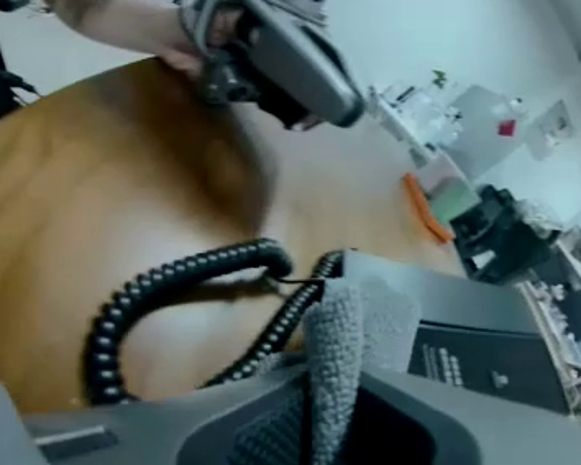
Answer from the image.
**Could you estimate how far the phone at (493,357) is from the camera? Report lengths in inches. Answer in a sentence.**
Along the camera's viewing axis, the phone at (493,357) is 4.8 in out.

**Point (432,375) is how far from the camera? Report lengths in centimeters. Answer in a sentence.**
Point (432,375) sits 11.3 cm from the camera.

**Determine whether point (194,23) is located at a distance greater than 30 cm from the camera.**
No

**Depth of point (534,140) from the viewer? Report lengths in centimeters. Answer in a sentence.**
From the lens, point (534,140) is about 176.1 cm away.

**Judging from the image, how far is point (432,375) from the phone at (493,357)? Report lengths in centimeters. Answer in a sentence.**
Point (432,375) and the phone at (493,357) are 5.8 cm apart.

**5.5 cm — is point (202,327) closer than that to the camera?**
No

